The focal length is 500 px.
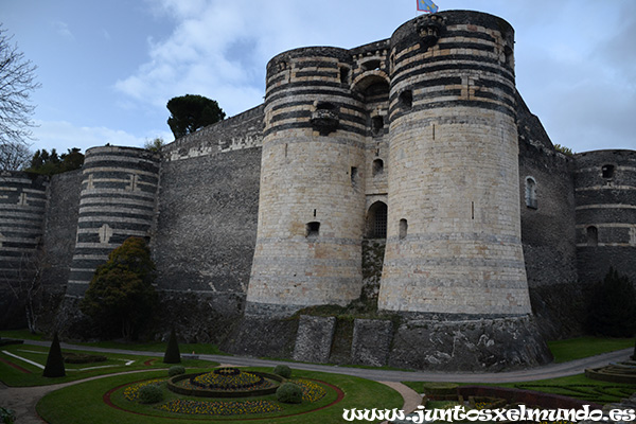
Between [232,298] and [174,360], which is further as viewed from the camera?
[232,298]

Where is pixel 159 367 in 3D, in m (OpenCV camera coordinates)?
(-6.86, 6.73, 21.72)

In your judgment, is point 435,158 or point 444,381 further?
point 435,158

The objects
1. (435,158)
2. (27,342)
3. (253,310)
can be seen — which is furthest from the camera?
(27,342)

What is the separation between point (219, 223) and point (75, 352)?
11262 millimetres

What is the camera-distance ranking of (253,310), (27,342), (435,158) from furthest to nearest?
(27,342) > (253,310) > (435,158)

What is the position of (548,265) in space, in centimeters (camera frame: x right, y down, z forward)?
(1412, 328, 3072)

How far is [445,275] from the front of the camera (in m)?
21.4

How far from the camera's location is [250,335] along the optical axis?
25.8m

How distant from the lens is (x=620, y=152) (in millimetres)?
34719

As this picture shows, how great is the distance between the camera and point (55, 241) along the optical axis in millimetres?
41375

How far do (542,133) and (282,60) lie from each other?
1780 cm

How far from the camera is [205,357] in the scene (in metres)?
25.3

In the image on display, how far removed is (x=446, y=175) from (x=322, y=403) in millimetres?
11651

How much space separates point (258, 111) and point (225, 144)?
11.1 feet

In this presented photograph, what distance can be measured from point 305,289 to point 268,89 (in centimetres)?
1195

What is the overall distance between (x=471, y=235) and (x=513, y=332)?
14.2 feet

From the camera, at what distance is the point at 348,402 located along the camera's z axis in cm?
1519

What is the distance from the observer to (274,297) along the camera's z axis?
25.9m

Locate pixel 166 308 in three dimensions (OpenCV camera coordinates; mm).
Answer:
(-9959, 6395, 33062)

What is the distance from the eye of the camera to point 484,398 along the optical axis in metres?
14.8

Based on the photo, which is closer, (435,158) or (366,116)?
(435,158)

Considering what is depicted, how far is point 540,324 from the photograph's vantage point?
26469mm
